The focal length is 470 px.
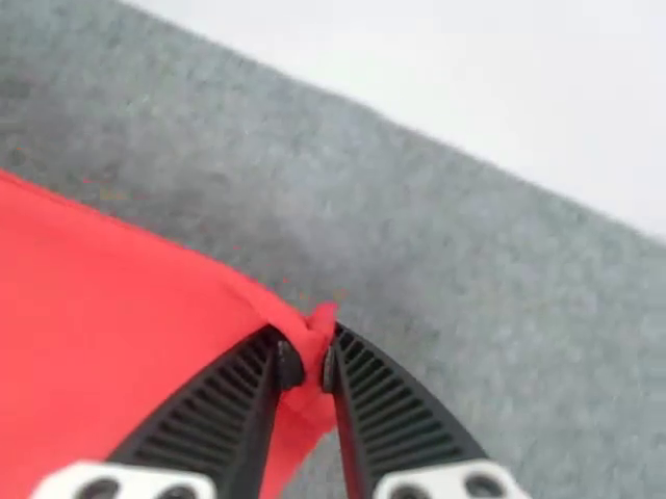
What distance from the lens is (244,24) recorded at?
1.006 feet

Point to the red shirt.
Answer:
(114, 303)

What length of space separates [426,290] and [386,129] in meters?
0.124

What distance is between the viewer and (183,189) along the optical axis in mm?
279

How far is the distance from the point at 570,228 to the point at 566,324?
0.276ft

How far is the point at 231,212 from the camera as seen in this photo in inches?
11.20

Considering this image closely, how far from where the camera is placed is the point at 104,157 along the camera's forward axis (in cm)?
26.8

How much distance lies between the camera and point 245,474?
0.277 ft

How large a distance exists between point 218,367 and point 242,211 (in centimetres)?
19.1

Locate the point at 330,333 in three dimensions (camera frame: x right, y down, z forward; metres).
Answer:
(-0.003, 0.023, 0.130)

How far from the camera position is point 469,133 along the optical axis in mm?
356

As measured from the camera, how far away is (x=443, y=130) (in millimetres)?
356

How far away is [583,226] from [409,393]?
13.75 inches

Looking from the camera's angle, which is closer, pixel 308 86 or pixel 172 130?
pixel 172 130

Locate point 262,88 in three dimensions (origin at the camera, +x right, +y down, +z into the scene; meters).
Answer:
(-0.055, -0.110, 0.322)

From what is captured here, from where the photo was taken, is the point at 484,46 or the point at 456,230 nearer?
the point at 484,46

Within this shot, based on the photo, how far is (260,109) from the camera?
31.6 centimetres
